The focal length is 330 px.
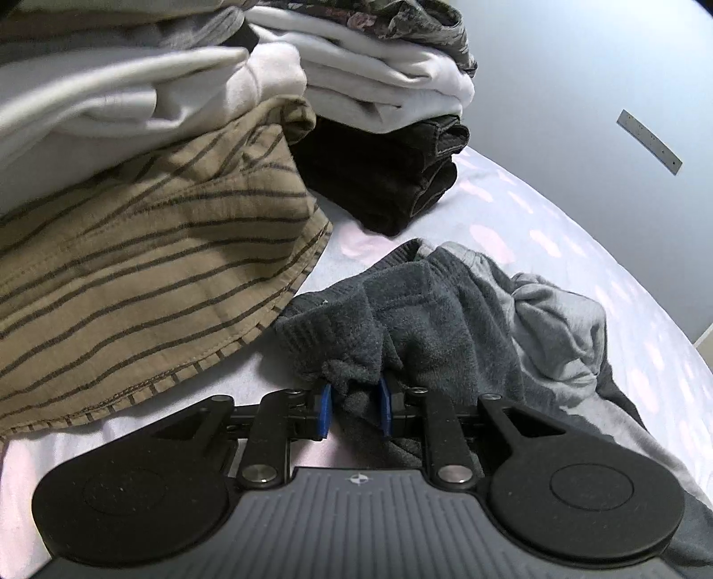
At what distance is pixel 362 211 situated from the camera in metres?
0.307

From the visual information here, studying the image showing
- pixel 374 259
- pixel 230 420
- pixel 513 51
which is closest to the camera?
pixel 230 420

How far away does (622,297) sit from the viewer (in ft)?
1.784

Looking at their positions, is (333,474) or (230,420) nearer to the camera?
(333,474)

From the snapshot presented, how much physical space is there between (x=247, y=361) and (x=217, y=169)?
0.099 metres

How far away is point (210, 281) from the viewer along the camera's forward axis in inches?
5.31

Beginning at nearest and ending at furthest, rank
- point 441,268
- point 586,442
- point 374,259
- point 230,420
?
point 586,442 → point 230,420 → point 441,268 → point 374,259

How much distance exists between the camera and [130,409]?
122 millimetres

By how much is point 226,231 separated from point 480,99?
6.108 feet

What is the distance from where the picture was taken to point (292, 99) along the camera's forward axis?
145 mm

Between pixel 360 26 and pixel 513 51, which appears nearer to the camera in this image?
pixel 360 26

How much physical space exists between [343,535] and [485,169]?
81.7 centimetres

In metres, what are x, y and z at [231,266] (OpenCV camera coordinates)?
(-0.058, -0.014, 0.142)

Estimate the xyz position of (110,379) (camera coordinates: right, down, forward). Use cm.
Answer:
(-10.3, 3.4, 10.6)

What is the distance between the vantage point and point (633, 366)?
13.61 inches

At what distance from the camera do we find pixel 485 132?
1.558 metres

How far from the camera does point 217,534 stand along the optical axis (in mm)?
42

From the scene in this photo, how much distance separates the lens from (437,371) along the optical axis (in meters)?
0.139

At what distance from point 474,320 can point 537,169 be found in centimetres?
172.7

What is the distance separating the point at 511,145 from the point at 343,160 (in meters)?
1.630

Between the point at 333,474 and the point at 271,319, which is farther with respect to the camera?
the point at 271,319

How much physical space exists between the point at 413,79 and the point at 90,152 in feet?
0.632

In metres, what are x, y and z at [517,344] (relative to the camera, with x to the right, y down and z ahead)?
(0.104, 0.030, 0.201)
